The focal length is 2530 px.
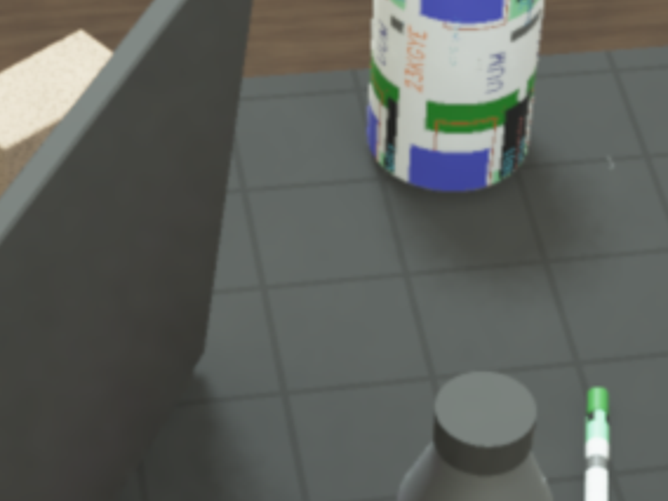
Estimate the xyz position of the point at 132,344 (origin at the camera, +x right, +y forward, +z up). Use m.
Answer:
(-0.066, 0.841, -0.031)

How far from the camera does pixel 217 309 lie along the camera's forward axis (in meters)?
0.972

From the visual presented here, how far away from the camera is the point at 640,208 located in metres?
1.020

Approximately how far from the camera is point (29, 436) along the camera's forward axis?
2.515 feet

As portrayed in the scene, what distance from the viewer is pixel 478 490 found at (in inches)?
29.54

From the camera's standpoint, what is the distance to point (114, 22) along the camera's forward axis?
1.481 metres

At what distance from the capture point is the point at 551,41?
154.3cm

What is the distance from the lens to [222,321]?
3.174 ft

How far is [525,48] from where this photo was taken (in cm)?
98.1

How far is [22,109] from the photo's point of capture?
3.208 feet
